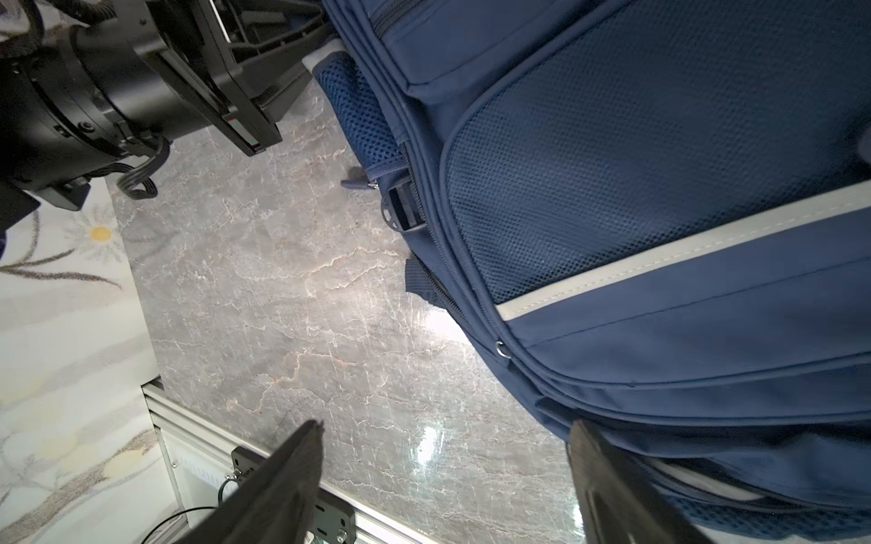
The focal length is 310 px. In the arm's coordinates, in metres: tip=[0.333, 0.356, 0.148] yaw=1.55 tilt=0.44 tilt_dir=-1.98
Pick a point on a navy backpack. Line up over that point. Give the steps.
Navy backpack: at (618, 171)
Spot straight below the gripper: (498, 325)
Gap right in the image ≈ 0.044 m
Gap up in the image ≈ 0.074 m
Image right, in the arm's axes = (cos(yaw), sin(yaw)) = (cos(1.55), sin(1.55)) = (0.021, 1.000)
Image up, in the arm's axes = (-sin(yaw), cos(yaw)) = (-1.000, 0.021)
Move = gap right × image right + gap up × image up = 0.044 × (0.021, 1.000) + 0.074 × (-1.000, 0.021) = (-0.073, 0.046) m
Target = tip + move = (0.333, 0.356) + (-0.073, 0.046) = (0.260, 0.402) m
Length of the move = √((-0.073)² + 0.046²) = 0.086 m
Lined up before the move (within 0.02 m)? 0.086 ≥ 0.02, so no
